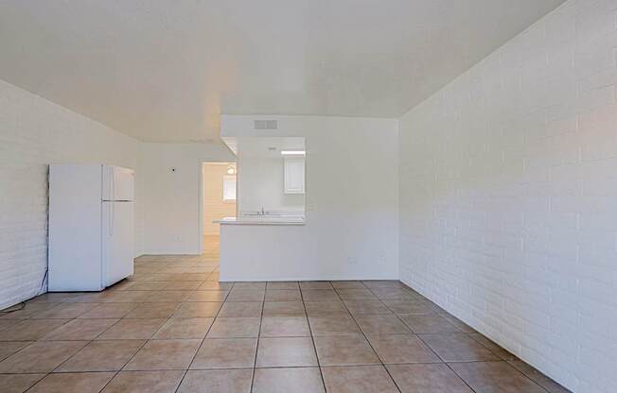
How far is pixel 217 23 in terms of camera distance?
7.77ft

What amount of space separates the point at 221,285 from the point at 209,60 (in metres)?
3.05

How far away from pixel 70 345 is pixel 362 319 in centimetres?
261

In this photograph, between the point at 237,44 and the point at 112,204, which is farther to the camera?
the point at 112,204

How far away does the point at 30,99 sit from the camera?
4012 mm

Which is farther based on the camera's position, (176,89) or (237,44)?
(176,89)

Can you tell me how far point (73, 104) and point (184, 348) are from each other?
3.60 m

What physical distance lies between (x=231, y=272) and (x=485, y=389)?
3654 mm

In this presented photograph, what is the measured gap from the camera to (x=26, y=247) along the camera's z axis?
157 inches

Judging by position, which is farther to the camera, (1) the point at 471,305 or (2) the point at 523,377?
(1) the point at 471,305

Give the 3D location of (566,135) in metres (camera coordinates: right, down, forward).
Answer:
(1.63, -0.39, 2.13)

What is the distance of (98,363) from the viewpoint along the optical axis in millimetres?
2510

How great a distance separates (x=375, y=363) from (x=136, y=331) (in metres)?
2.17

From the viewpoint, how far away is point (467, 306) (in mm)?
3260

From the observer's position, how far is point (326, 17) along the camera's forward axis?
2295 millimetres

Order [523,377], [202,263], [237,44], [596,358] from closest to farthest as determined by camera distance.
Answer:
[596,358], [523,377], [237,44], [202,263]

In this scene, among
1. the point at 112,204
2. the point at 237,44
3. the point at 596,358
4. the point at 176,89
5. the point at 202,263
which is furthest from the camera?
the point at 202,263

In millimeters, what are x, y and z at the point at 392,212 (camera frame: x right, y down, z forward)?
(1264, 236, 5086)

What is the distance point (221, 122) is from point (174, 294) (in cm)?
244

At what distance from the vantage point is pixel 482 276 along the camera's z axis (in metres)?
3.01

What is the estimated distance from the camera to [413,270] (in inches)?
180

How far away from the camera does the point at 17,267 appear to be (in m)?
3.87

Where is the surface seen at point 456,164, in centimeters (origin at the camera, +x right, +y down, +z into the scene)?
(152, -32, 345)
